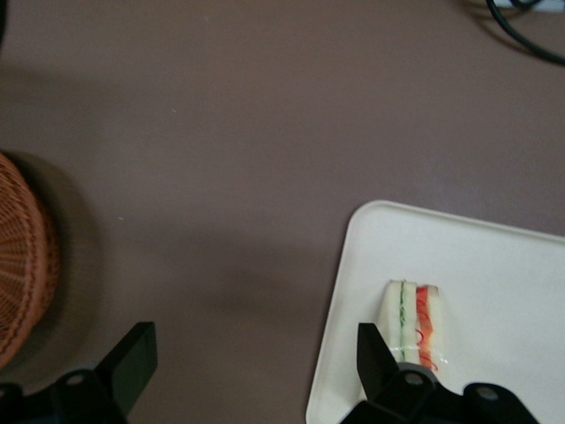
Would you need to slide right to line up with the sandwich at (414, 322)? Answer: yes
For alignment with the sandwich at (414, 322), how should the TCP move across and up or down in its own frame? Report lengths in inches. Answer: 5 inches to the right; 3 inches down
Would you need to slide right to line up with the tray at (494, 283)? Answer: yes
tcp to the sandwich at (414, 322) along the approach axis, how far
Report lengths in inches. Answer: 6 inches
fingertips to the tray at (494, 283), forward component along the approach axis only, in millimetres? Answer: 171 millimetres
